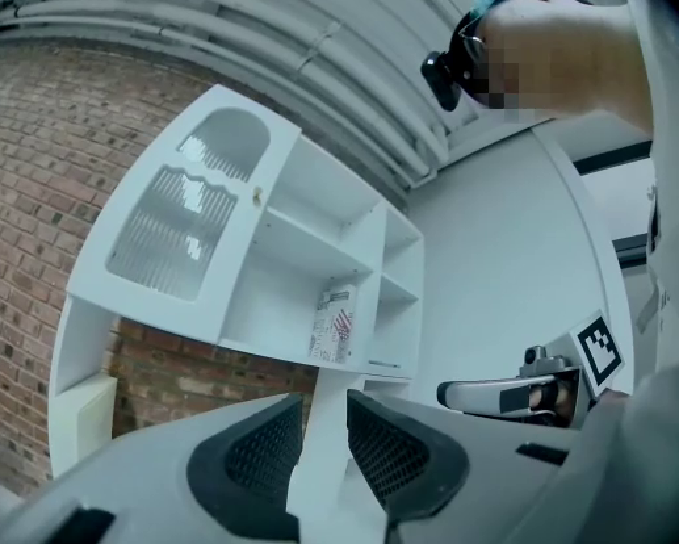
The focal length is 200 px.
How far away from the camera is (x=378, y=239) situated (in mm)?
728

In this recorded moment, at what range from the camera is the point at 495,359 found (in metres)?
0.699

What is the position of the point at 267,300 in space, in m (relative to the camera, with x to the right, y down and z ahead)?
(-0.264, 0.102, 0.693)

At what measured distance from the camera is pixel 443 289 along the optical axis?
1024 mm

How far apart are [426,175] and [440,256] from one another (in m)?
0.635

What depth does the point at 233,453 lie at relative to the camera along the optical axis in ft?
0.143

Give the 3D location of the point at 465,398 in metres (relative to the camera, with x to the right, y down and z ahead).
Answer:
(0.118, 0.111, 0.147)

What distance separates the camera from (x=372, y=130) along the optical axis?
3.550ft

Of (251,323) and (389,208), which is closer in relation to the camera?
(251,323)

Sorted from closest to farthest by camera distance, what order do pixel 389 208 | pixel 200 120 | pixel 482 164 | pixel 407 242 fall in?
pixel 200 120 < pixel 389 208 < pixel 407 242 < pixel 482 164

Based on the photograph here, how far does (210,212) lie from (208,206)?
0.050 feet

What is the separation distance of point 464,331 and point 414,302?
0.281m

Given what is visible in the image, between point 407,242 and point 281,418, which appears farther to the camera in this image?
point 407,242

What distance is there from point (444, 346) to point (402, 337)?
0.227 m

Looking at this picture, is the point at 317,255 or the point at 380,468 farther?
the point at 317,255

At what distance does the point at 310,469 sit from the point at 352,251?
0.784m

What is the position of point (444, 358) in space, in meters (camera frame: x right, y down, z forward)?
(0.512, 0.400, 0.860)

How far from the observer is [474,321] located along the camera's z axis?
840mm

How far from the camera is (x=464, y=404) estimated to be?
0.145 meters

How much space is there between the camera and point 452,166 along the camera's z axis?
130.6 cm

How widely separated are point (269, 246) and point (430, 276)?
0.911m

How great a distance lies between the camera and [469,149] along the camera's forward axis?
1157 mm

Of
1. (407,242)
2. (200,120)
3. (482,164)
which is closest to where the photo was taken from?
(200,120)
